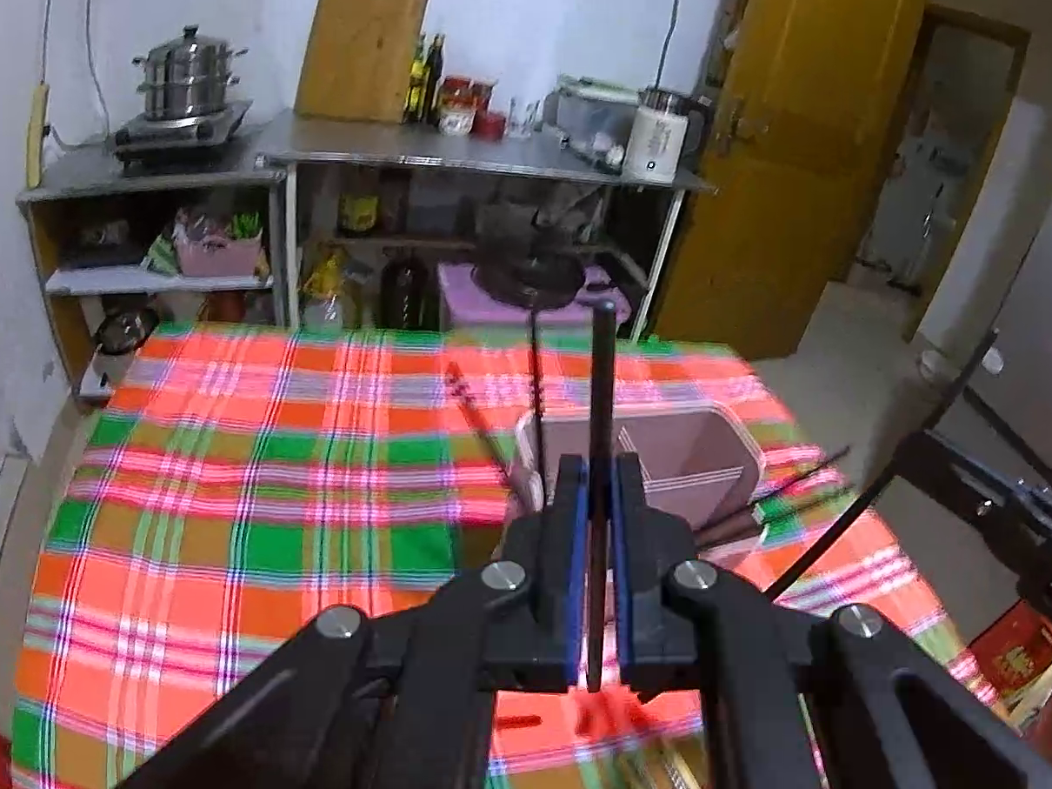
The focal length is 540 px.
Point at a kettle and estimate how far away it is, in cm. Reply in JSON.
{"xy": [663, 134], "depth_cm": 131.3}
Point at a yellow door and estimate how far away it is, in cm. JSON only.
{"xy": [811, 99], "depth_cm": 153.5}
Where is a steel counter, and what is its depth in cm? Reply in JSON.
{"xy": [481, 160], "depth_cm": 120.2}
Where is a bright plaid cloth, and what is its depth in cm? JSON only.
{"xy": [255, 499], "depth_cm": 33.6}
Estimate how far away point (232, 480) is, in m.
0.344
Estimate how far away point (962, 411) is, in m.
1.005
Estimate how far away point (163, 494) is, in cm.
30.4
